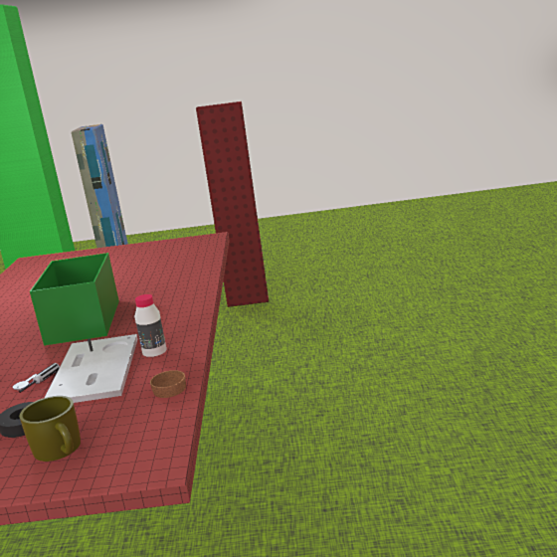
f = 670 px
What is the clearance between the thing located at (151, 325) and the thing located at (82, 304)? approx. 12 cm
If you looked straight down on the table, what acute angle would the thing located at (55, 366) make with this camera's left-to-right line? approx. 66°
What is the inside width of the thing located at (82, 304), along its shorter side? approx. 12 cm
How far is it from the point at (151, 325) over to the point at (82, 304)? approx. 19 cm
